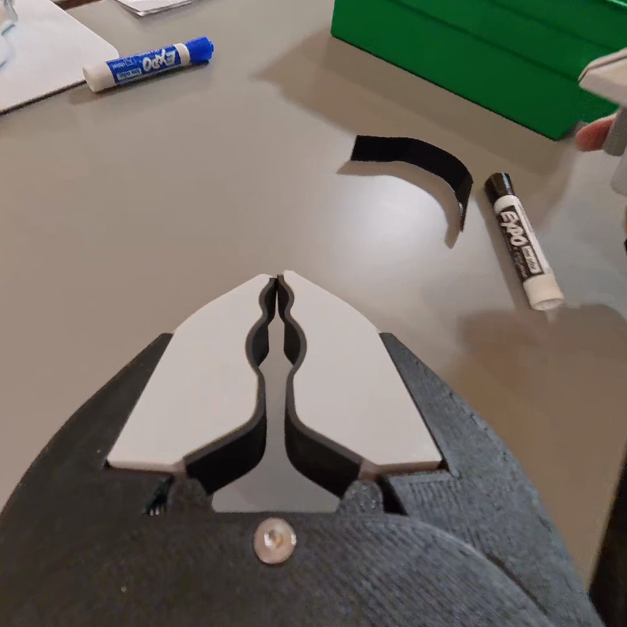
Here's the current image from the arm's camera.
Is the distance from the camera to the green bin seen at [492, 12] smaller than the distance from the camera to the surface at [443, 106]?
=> yes
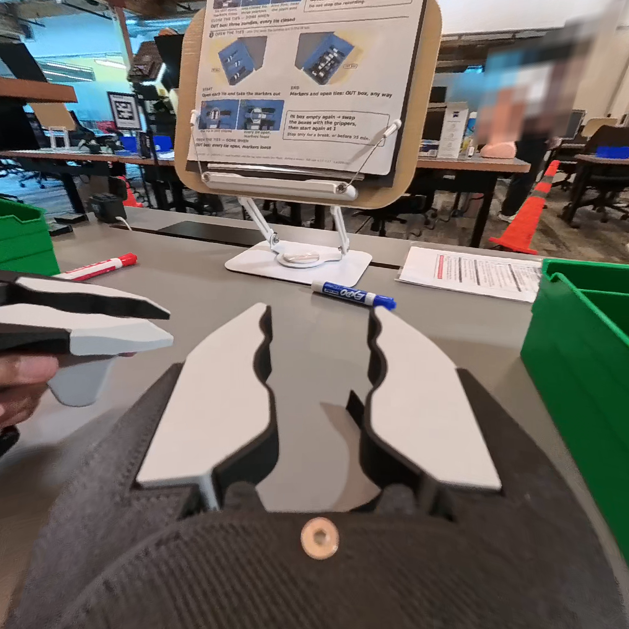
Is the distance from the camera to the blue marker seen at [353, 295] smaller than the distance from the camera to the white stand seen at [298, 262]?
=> yes
